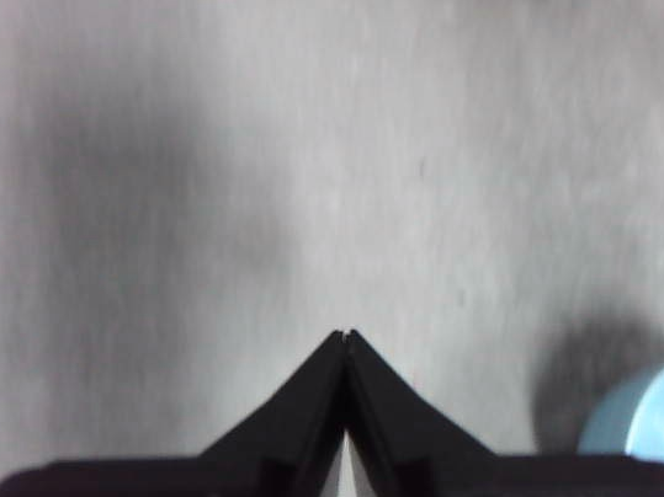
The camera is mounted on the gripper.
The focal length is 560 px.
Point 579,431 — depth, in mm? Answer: 290 millimeters
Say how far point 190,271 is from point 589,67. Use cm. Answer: 28 centimeters
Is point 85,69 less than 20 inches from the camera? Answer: yep
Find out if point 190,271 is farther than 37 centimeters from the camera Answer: nope
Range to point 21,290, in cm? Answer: 22 centimeters
